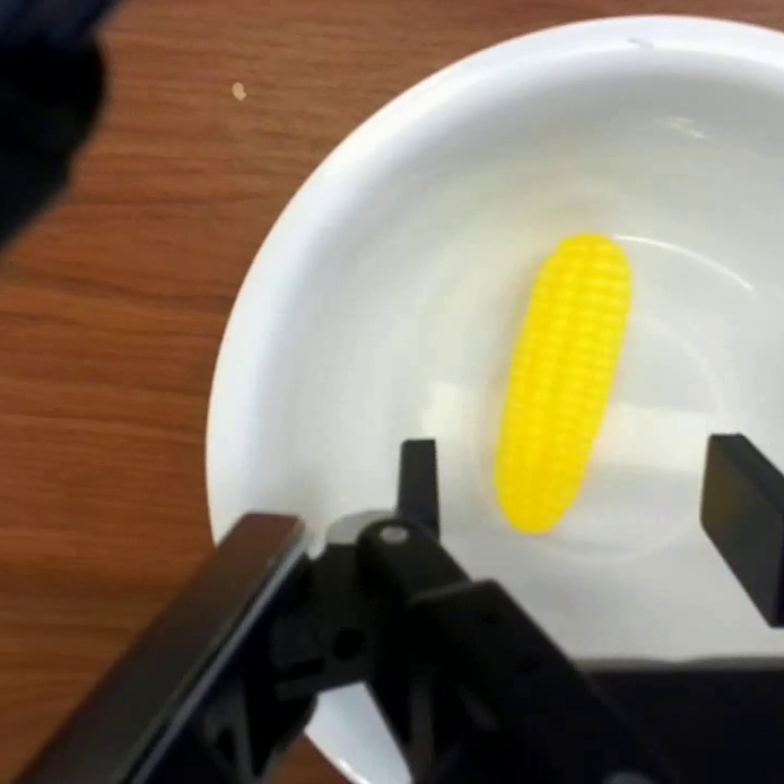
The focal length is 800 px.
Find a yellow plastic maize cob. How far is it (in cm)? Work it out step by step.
Pixel: (577, 308)
Edges: (522, 530), (596, 234)
Size in pixels = √((596 − 522)² + (530 − 234)²) = 305 px
True size ≈ 9.6 cm
Distance = focal length × true size / size in pixels = 800 × 9.6 / 305 = 25.2 cm
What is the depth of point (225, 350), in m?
0.197
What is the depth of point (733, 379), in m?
0.263
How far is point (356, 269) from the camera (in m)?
0.219
